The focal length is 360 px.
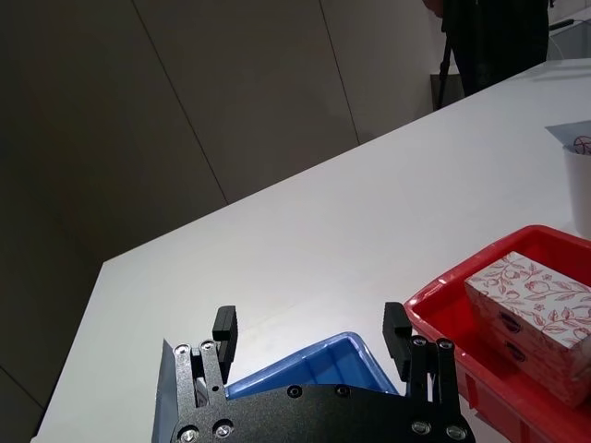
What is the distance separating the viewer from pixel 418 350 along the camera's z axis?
0.154 m
